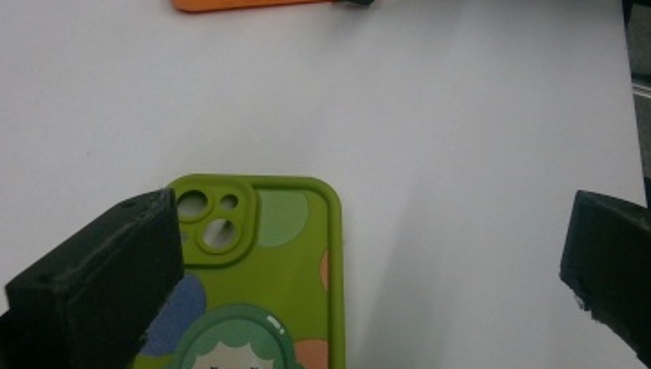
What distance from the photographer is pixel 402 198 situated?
181mm

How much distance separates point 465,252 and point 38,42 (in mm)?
257

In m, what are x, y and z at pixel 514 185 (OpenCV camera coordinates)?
(0.092, 0.000, 0.188)

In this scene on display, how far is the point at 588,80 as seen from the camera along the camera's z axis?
0.231 m

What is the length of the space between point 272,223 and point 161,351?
0.191 ft

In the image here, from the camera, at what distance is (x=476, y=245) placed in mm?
170

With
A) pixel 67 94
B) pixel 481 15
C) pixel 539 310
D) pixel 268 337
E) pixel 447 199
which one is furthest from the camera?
pixel 481 15

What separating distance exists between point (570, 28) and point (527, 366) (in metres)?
0.226

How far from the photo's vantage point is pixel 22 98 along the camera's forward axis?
0.665 feet

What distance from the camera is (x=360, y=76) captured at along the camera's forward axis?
222 millimetres

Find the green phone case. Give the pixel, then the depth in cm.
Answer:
[263, 306], 14.1 cm

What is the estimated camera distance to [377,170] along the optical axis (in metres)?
0.188

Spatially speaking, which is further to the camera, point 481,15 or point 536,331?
point 481,15

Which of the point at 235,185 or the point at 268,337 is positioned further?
the point at 235,185

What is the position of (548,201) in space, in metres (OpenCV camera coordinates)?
(0.107, 0.008, 0.184)

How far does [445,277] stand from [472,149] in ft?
0.236

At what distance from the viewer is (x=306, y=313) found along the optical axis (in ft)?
0.460

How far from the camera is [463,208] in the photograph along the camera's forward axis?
0.589 feet
